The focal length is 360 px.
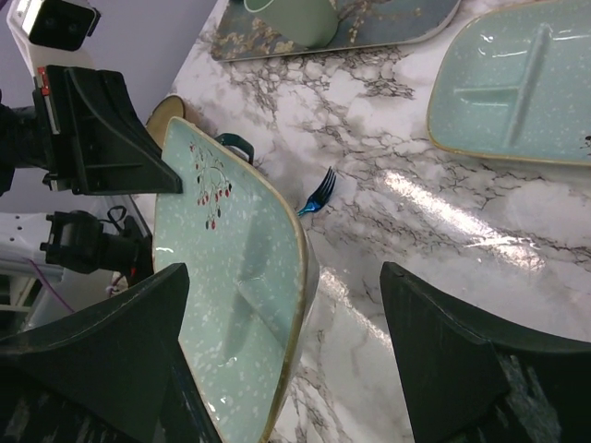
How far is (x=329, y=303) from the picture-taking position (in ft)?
1.23

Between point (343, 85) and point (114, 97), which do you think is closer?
point (114, 97)

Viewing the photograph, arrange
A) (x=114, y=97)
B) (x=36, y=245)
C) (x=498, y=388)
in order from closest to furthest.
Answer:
1. (x=498, y=388)
2. (x=114, y=97)
3. (x=36, y=245)

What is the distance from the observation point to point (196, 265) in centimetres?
26.6

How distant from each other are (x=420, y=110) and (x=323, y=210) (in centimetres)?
14.6

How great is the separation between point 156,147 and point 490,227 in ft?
0.93

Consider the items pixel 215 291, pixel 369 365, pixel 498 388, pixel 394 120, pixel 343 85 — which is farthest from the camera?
pixel 343 85

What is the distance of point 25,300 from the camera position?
2.31 metres

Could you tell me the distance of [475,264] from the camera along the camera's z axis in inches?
11.64

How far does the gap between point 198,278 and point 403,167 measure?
0.22m

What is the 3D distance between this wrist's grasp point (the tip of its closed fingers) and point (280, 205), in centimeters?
3.0

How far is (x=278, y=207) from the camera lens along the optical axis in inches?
6.45

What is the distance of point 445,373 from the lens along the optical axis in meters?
0.09

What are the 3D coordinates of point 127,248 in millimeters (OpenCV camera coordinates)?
(-293, 43, 621)

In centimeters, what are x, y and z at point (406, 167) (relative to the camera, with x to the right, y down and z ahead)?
(10.8, -5.5, 35.8)

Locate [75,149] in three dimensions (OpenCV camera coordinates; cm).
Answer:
(-18.0, -5.9, 29.0)

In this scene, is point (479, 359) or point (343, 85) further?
point (343, 85)

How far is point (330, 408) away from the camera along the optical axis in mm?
344

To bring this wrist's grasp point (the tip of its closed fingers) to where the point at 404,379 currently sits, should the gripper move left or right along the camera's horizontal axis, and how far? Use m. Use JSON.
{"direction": "right", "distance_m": 0.041}

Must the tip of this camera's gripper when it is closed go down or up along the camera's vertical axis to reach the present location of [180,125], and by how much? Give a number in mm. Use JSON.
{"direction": "up", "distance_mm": 92}

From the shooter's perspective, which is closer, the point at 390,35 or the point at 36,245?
the point at 390,35

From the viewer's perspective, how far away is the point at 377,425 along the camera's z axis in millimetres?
312

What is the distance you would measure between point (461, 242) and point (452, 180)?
2.28 inches

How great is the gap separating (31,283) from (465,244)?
9.099 ft

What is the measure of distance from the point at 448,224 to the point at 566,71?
0.15 metres

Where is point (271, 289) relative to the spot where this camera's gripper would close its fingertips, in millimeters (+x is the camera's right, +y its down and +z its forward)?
(-7, 13, 28)

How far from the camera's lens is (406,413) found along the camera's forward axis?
0.30 metres
